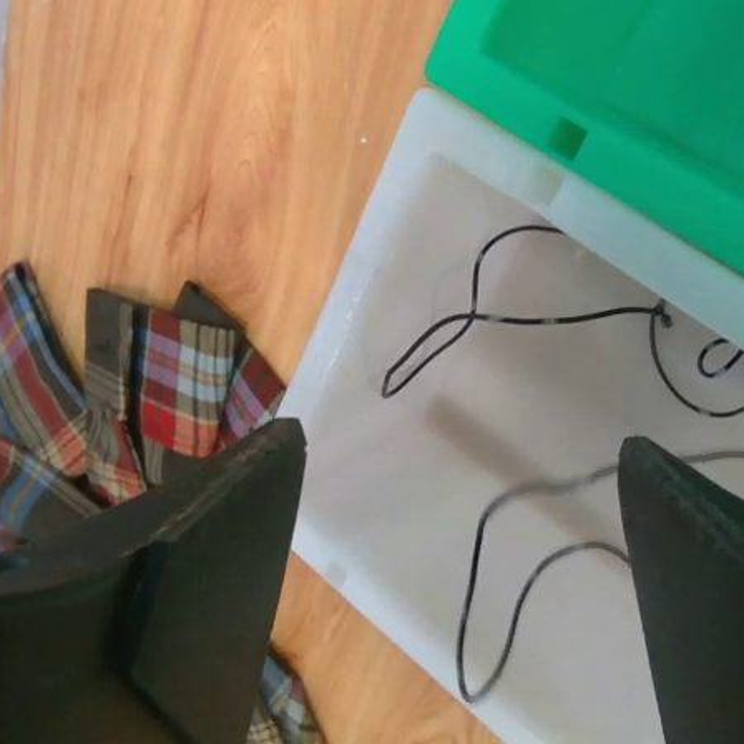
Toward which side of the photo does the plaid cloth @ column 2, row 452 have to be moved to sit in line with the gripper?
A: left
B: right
B
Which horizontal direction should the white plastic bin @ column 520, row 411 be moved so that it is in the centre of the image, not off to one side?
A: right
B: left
B
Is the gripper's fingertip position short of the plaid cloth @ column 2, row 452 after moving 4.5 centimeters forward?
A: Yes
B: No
A
